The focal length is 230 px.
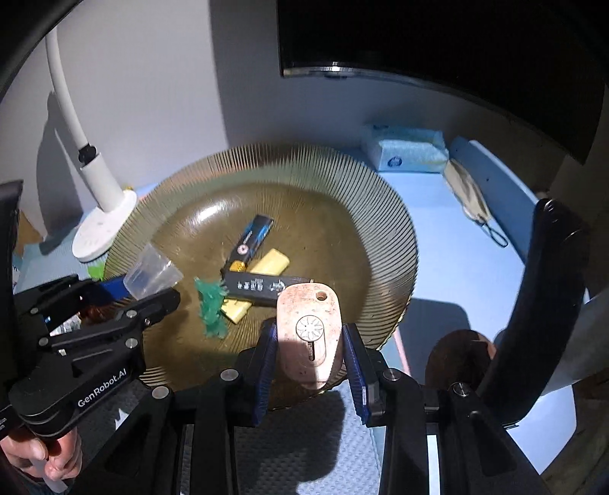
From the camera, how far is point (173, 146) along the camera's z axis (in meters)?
0.306

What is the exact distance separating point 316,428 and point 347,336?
3.79 inches

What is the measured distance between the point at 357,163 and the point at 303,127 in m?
0.186

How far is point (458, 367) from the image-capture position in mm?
164

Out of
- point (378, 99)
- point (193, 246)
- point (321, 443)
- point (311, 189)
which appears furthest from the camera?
point (378, 99)

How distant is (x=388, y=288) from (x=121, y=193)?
0.427 m

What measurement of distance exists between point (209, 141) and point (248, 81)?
0.120 meters

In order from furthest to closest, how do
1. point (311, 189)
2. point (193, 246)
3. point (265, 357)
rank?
point (311, 189) → point (193, 246) → point (265, 357)

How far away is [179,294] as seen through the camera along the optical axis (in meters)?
0.147

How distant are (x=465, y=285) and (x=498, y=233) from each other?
0.445 feet

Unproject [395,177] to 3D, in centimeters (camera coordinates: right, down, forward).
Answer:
(13.8, -14.1, 32.6)

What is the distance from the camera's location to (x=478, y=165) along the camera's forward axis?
285 mm

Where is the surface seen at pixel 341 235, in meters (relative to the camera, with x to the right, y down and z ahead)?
(0.037, -0.034, 0.238)

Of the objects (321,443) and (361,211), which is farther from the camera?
(361,211)

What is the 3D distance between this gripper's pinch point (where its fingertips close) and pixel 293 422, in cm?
8.2

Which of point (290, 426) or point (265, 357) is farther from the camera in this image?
point (290, 426)

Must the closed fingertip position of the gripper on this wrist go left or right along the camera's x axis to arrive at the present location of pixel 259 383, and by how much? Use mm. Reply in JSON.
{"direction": "left", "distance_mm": 18}

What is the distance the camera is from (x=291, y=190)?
266mm

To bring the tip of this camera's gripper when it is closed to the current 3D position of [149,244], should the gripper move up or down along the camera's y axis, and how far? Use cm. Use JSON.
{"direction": "up", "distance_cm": 5.3}

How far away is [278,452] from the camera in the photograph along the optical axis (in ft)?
0.442

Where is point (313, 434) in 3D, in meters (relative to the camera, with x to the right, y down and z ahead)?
(0.005, 0.123, 0.143)

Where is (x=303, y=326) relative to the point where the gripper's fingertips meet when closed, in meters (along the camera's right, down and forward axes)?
(-0.002, -0.008, -0.015)

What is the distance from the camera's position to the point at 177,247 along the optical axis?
0.743ft

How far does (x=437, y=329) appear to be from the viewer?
19.4cm

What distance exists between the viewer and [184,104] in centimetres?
25.4

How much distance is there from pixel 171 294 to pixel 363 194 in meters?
0.190

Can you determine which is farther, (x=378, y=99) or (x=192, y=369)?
(x=378, y=99)
